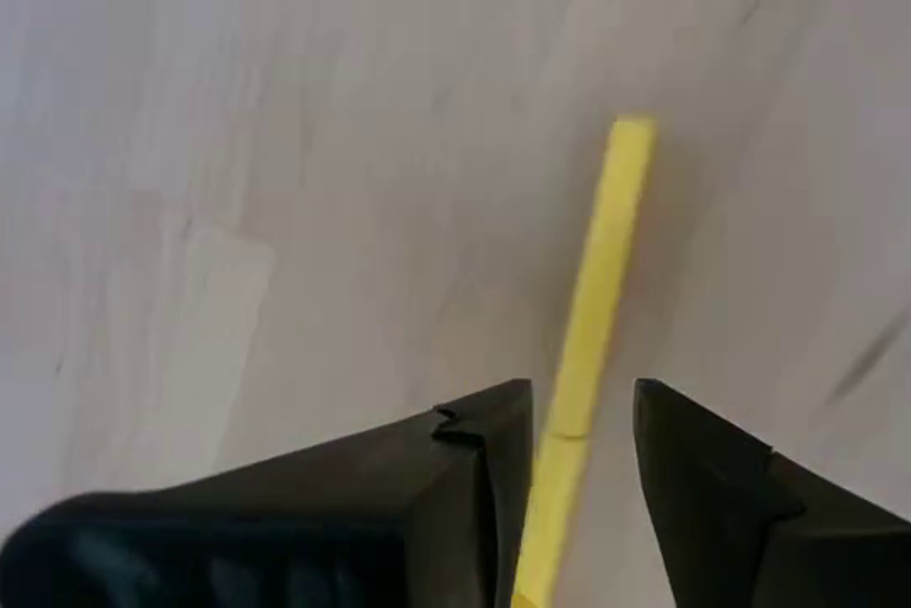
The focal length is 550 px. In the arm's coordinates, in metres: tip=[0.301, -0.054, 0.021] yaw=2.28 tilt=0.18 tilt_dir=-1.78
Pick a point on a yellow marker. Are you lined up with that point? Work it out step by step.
Yellow marker: at (598, 254)
Spot straight below the gripper: (569, 369)
Gap right in the image ≈ 0.006 m
Gap up in the image ≈ 0.027 m
Image right, in the arm's axes = (cos(yaw), sin(yaw)) = (cos(2.28), sin(2.28)) = (-0.651, 0.759)
Image up, in the arm's axes = (-sin(yaw), cos(yaw)) = (-0.759, -0.651)
Move = gap right × image right + gap up × image up = 0.006 × (-0.651, 0.759) + 0.027 × (-0.759, -0.651) = (-0.024, -0.013) m
New position = tip + move = (0.301, -0.054) + (-0.024, -0.013) = (0.277, -0.067) m
Length of the move = √((-0.024)² + (-0.013)²) = 0.027 m
Lined up (within 0.02 m)? 0.027 ≥ 0.02, so no
